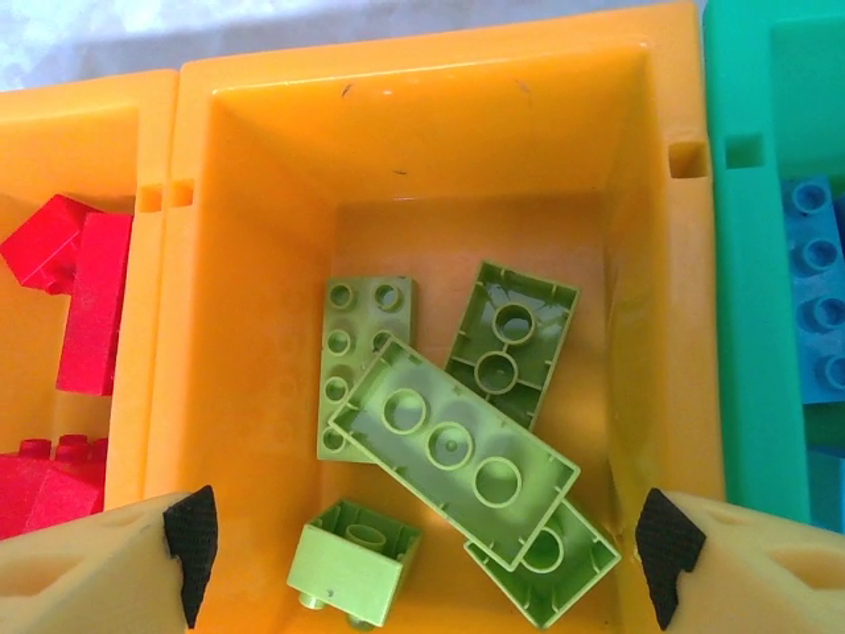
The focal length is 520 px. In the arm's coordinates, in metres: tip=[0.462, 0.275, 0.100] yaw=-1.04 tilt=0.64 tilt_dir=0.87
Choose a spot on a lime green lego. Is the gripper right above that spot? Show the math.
Lime green lego: pixel (353, 558)
Going straight down, the gripper lands at: (468, 478)
Offset right in the picture ≈ -0.035 m
Offset up in the picture ≈ -0.024 m
Picture right, in the arm's axes = (cos(yaw), sin(yaw)) = (cos(-1.04), sin(-1.04)) = (0.506, -0.862)
Picture up, in the arm's axes = (-sin(yaw), cos(yaw)) = (0.862, 0.506)
Move = offset right × picture right + offset up × picture up = -0.035 × (0.506, -0.862) + (-0.024) × (0.862, 0.506) = (-0.038, 0.018) m
Goal = tip + move = (0.462, 0.275) + (-0.038, 0.018) = (0.424, 0.293) m
Length of the move = √((-0.038)² + 0.018²) = 0.042 m
Lined up (within 0.02 m)? 0.042 ≥ 0.02, so no
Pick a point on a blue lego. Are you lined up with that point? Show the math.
Blue lego: pixel (816, 263)
Going straight down, the gripper lands at: (468, 478)
Offset right in the picture ≈ 0.094 m
Offset up in the picture ≈ 0.058 m
Picture right, in the arm's axes = (cos(yaw), sin(yaw)) = (cos(-1.04), sin(-1.04)) = (0.506, -0.862)
Picture up, in the arm's axes = (-sin(yaw), cos(yaw)) = (0.862, 0.506)
Move = offset right × picture right + offset up × picture up = 0.094 × (0.506, -0.862) + 0.058 × (0.862, 0.506) = (0.098, -0.052) m
Goal = tip + move = (0.462, 0.275) + (0.098, -0.052) = (0.560, 0.223) m
Length of the move = √(0.098² + (-0.052)²) = 0.111 m
Lined up (within 0.02 m)? 0.111 ≥ 0.02, so no
